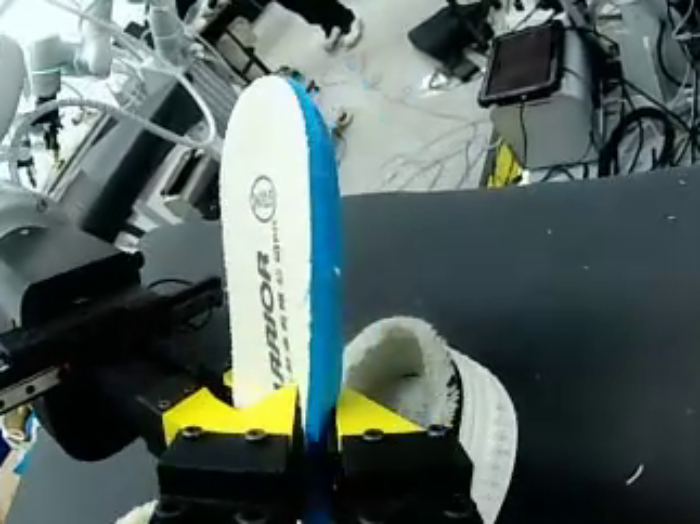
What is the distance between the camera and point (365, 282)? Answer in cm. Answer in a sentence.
Point (365, 282) sits about 27 cm away.
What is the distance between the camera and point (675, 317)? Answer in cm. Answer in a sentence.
Point (675, 317) sits about 14 cm away.
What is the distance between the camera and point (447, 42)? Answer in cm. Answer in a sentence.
Point (447, 42) sits about 172 cm away.
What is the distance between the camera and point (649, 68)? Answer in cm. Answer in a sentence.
Point (649, 68) sits about 79 cm away.
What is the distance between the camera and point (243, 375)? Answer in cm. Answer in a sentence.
Point (243, 375) sits about 13 cm away.
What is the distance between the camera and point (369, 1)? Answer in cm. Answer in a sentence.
Point (369, 1) sits about 275 cm away.
